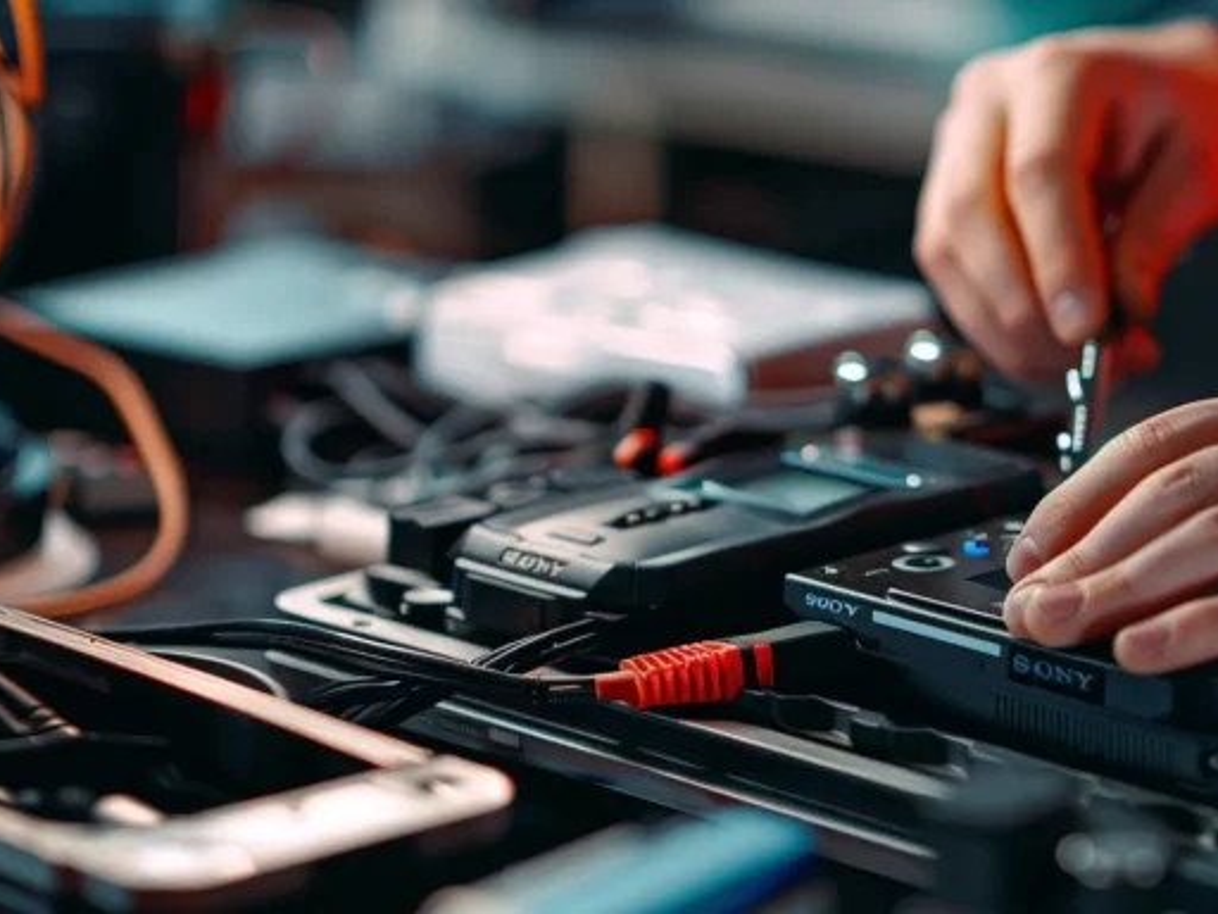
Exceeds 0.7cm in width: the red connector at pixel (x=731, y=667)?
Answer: yes
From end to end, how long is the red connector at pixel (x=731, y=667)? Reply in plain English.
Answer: A ruler laid along the red connector at pixel (x=731, y=667) would read about 8cm.
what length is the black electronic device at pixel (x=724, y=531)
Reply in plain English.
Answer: From one end to the other, the black electronic device at pixel (x=724, y=531) is roughly 21cm.
